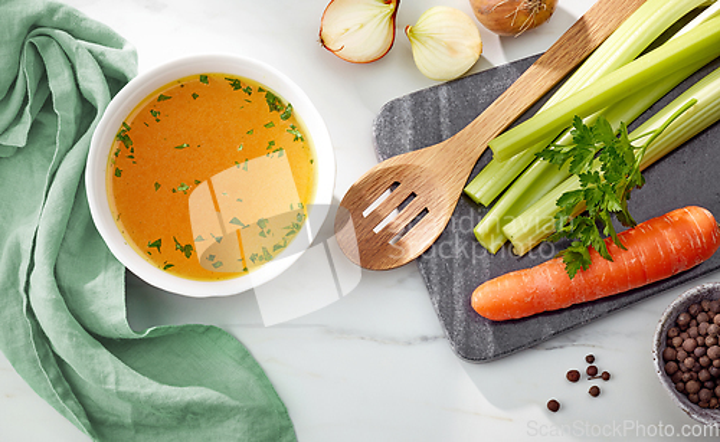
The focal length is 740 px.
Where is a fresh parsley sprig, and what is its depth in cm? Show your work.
Location: (598, 186)
Edges: (569, 275), (621, 123)
Span in pixels = sqrt((621 - 569)**2 + (275 - 123)**2) = 161 px
Actual span ~ 9.8 cm
Distance from the camera = focal length * actual span / span in pixels = 740 * 9.8 / 161 = 45.0 cm
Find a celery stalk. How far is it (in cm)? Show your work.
Location: (555, 174)
Edges: (477, 235), (699, 65)
Span in pixels = sqrt((699 - 477)**2 + (235 - 65)**2) = 280 px
Actual span ~ 18.6 cm
Distance from the camera = focal length * actual span / span in pixels = 740 * 18.6 / 280 = 49.2 cm
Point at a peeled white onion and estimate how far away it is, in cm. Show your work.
Location: (444, 42)
Edges: (426, 10), (461, 74)
Span in pixels = sqrt((461 - 426)**2 + (74 - 10)**2) = 73 px
Actual span ~ 4.9 cm
Distance from the camera = focal length * actual span / span in pixels = 740 * 4.9 / 73 = 49.7 cm
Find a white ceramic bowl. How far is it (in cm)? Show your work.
Location: (160, 81)
Edges: (94, 216), (321, 118)
Span in pixels = sqrt((321 - 94)**2 + (216 - 118)**2) = 247 px
Actual span ~ 14.9 cm
Distance from the camera = focal length * actual span / span in pixels = 740 * 14.9 / 247 = 44.6 cm
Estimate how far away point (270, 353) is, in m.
0.502
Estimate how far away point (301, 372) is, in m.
0.502
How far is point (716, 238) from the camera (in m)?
0.476
